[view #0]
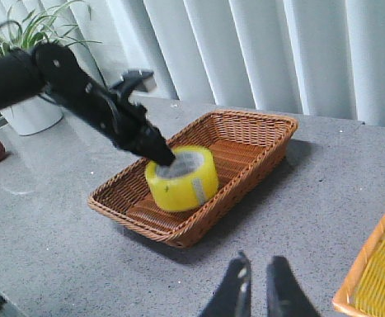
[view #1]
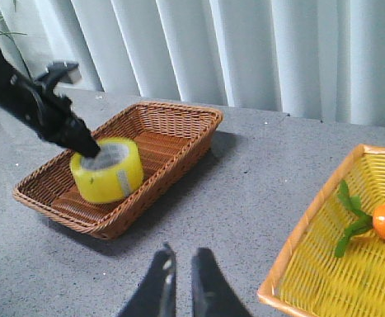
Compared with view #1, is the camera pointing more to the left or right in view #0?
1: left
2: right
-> 1: left
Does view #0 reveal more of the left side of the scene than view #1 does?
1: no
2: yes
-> 2: yes
